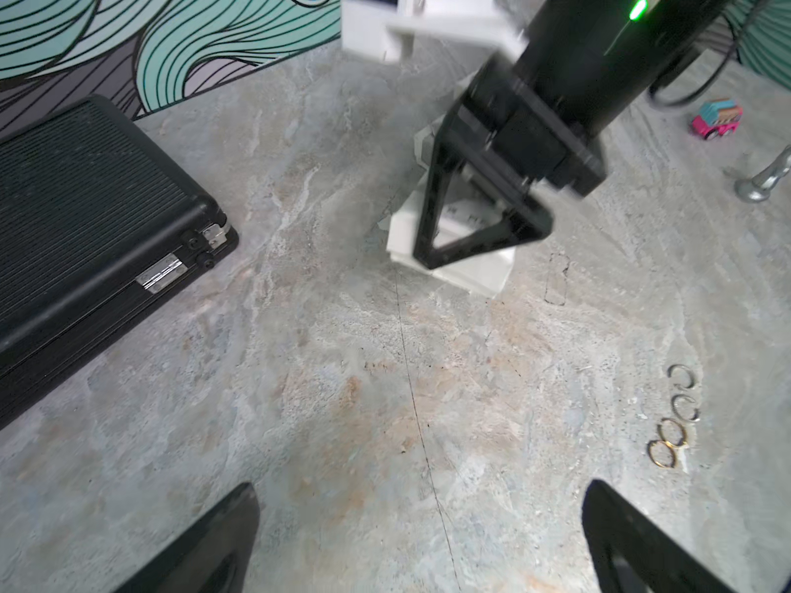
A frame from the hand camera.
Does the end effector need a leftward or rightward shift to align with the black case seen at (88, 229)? Hmm, left.
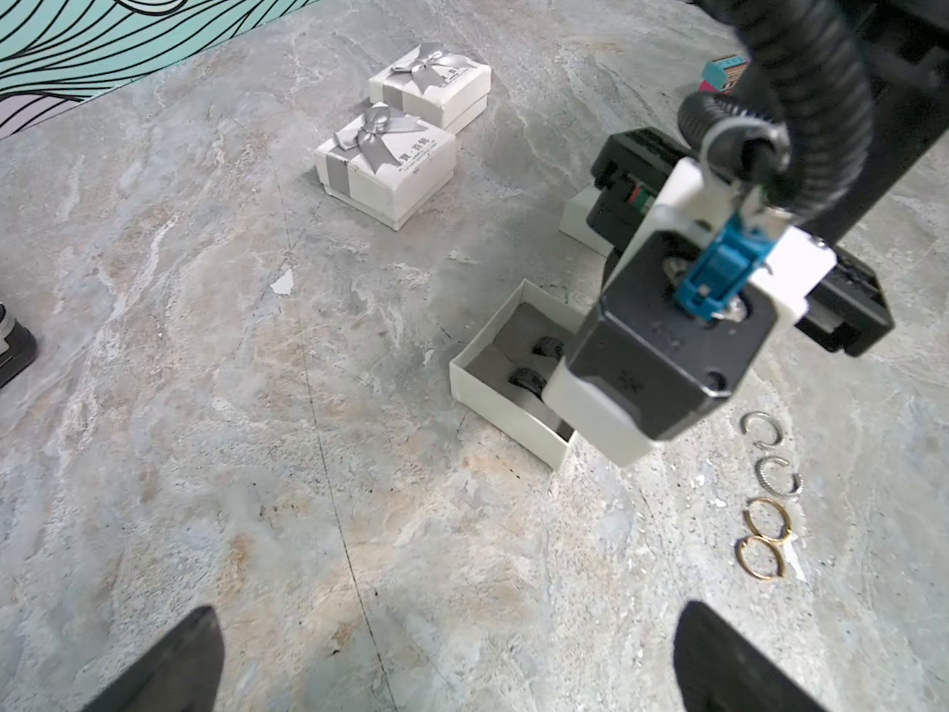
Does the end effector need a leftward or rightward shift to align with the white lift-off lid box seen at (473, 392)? Hmm, right.
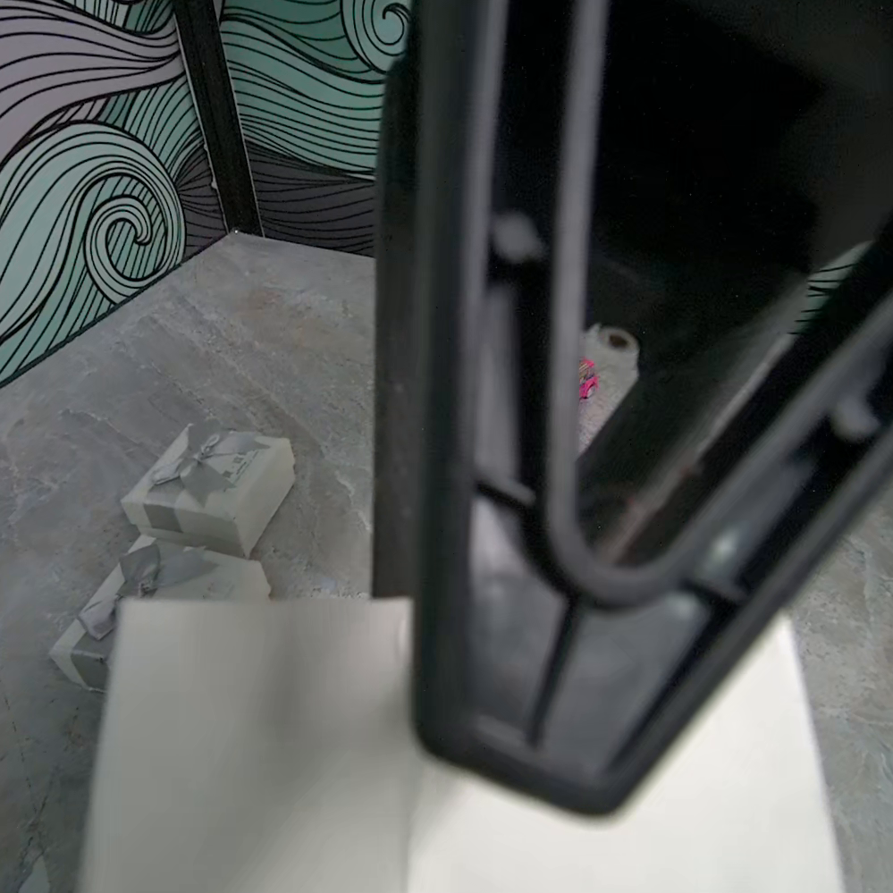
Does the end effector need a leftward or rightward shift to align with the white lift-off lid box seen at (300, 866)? Hmm, left.
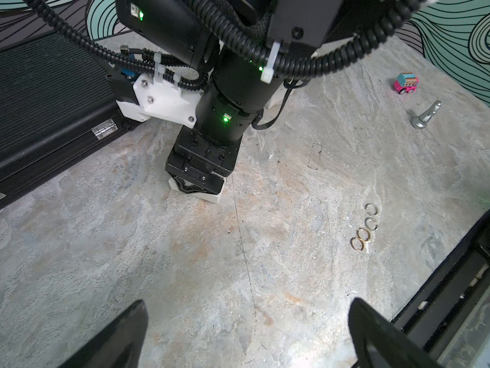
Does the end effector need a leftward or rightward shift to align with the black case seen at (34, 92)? Hmm, left.
